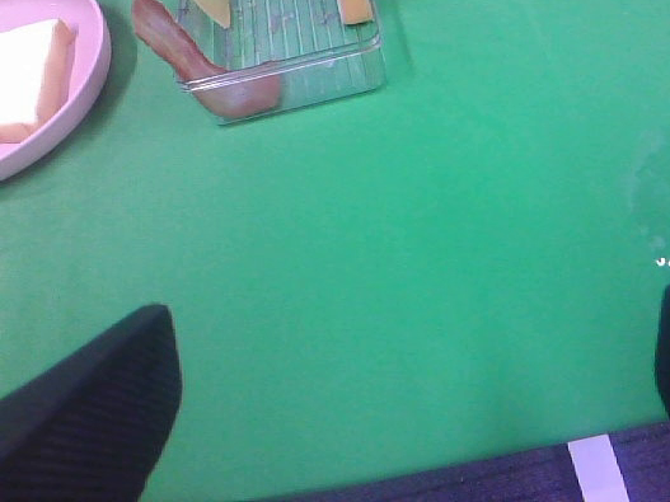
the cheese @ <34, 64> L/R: left
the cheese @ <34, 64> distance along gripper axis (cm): 36
